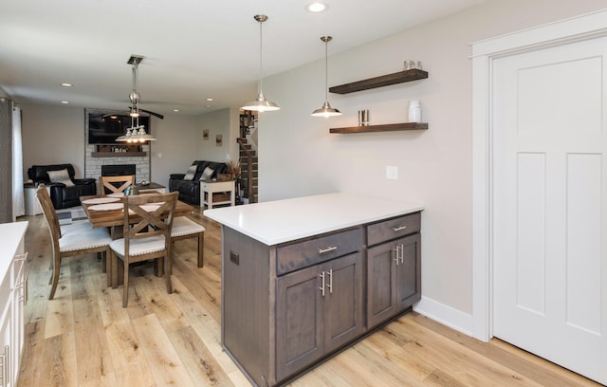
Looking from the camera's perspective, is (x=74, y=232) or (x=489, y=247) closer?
(x=489, y=247)

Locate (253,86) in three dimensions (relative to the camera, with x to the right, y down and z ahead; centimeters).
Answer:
(-78, -167, 515)

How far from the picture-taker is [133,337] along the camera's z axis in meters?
2.35

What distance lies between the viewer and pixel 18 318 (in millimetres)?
1733

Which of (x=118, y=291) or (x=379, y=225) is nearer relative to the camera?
(x=379, y=225)

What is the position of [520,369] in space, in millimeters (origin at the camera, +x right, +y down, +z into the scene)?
(1330, 1079, 2014)

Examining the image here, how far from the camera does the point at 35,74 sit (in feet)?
14.5

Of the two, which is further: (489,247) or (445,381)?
(489,247)

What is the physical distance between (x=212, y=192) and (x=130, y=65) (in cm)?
360

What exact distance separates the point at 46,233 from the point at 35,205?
233 cm

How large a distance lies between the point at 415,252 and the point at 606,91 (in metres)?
1.53

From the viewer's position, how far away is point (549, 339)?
2.08 m

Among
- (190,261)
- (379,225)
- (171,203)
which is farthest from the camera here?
(190,261)

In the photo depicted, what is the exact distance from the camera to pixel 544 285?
209cm

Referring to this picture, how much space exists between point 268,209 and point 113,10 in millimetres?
1848

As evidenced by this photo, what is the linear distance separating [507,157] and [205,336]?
96.7 inches

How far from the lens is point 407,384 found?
1.88m

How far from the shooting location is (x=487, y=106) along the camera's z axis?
222 centimetres

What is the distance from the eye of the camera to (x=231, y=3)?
2.27 meters

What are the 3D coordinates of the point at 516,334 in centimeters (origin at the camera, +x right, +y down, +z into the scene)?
(145, 96, 224)

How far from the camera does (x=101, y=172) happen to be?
862 cm

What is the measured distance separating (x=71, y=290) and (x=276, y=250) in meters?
2.59

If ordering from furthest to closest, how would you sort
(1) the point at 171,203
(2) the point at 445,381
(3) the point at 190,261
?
(3) the point at 190,261
(1) the point at 171,203
(2) the point at 445,381
